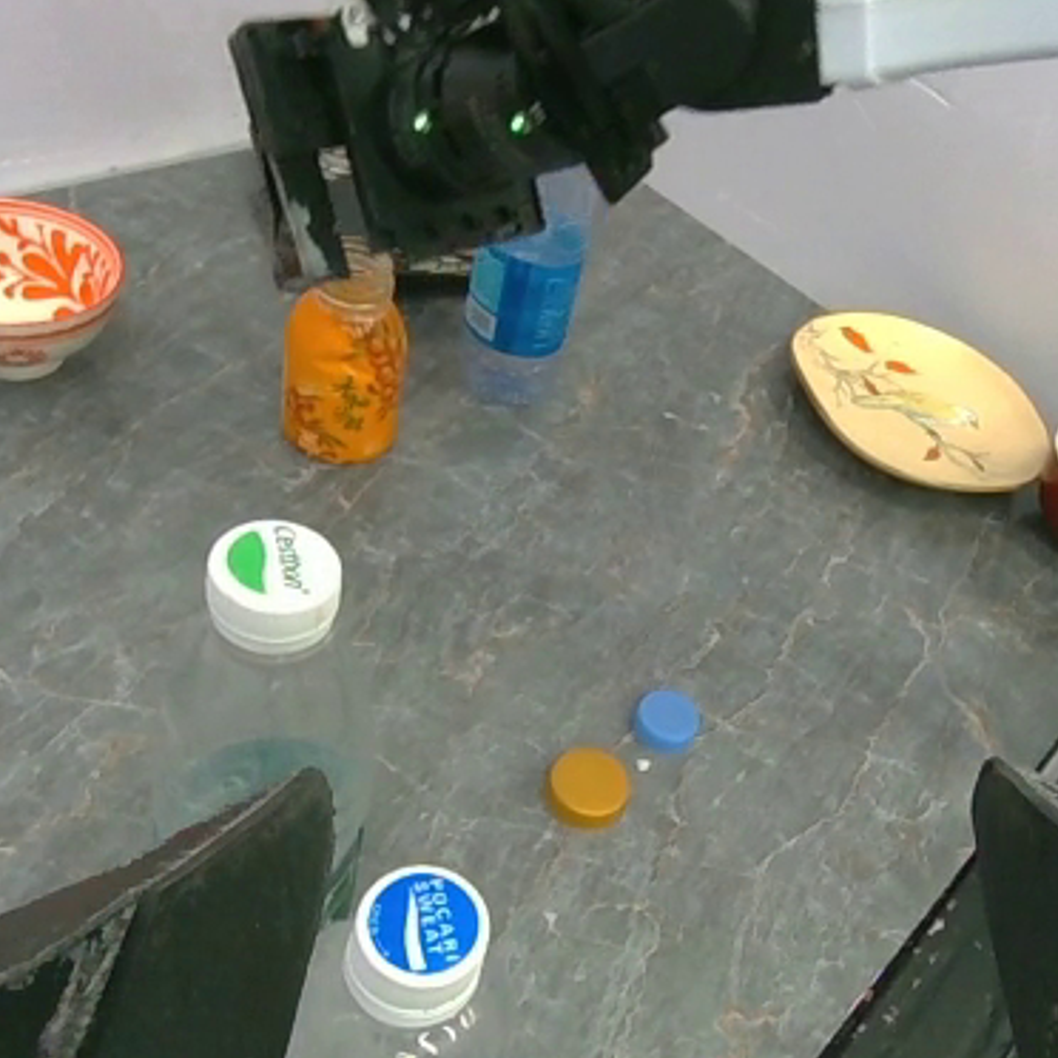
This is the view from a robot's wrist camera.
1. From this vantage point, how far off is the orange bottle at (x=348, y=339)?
22.5in.
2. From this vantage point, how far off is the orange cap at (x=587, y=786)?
20.7in.
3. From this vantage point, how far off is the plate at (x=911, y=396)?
32.8in.
